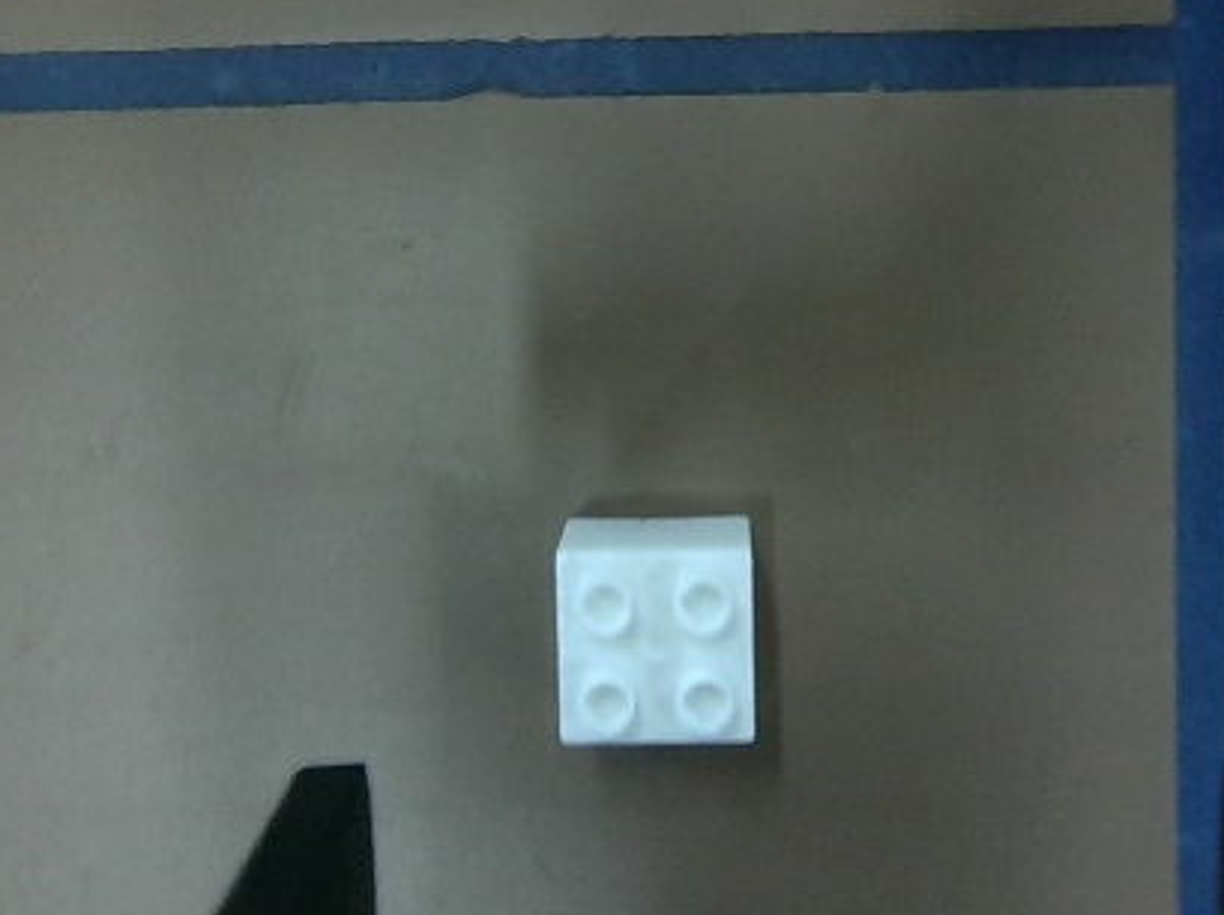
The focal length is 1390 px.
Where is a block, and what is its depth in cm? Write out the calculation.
Location: (650, 587)
Edge pixels: (653, 517), (657, 744)
Span in pixels = sqrt((657 - 653)**2 + (744 - 517)**2) = 227 px
Physical span ~ 3.6 cm
Depth = focal length * physical span / span in pixels = 1390 * 3.6 / 227 = 22.0 cm
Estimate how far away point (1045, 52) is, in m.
0.23
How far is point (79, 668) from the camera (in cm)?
24.5
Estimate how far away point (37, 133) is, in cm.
23.7
